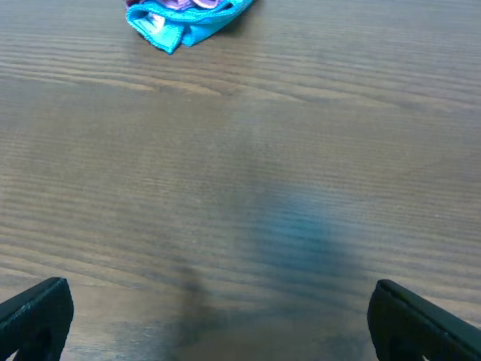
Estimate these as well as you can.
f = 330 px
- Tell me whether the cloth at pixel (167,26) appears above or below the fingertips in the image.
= above
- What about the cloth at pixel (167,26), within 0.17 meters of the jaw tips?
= no
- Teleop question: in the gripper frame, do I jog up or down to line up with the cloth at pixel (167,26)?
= up
